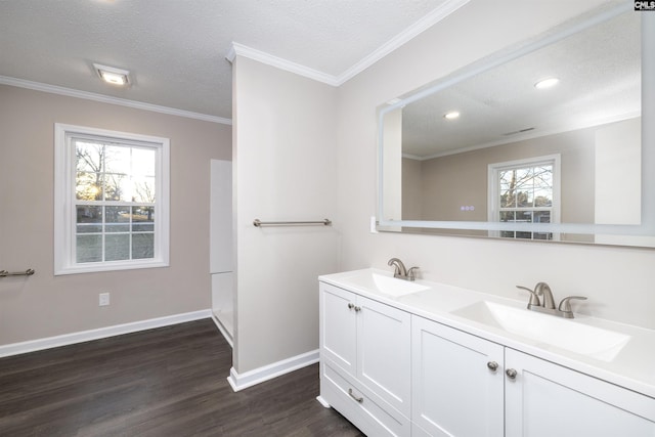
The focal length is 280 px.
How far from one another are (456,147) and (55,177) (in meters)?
3.56

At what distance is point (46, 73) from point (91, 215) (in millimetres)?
1335

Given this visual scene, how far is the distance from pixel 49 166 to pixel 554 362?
394 centimetres

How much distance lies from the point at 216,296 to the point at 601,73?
150 inches

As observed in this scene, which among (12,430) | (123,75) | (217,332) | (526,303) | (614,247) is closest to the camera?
(614,247)

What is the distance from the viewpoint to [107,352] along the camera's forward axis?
257 centimetres

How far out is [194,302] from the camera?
11.1 ft

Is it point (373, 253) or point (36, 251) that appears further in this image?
point (36, 251)

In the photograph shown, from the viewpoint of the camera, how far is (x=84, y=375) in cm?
221

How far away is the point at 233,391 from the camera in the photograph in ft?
6.58

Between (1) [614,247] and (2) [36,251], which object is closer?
(1) [614,247]

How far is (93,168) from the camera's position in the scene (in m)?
2.93

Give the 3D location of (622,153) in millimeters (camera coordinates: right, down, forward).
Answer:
(1145, -254, 1067)

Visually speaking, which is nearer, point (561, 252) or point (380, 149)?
point (561, 252)

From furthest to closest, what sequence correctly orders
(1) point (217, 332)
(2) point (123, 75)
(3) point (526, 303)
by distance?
(1) point (217, 332) → (2) point (123, 75) → (3) point (526, 303)

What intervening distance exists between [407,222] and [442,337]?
89 centimetres

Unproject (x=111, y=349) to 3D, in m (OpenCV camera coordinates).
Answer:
(-2.07, 1.25, 2.63)

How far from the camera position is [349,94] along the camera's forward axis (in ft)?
7.84

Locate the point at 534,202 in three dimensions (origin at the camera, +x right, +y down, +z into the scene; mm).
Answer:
(980, -77, 1302)

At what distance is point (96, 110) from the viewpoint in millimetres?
2852

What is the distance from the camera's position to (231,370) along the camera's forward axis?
2.13 meters

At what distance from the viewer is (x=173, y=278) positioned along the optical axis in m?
3.24

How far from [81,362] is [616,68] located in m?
3.98
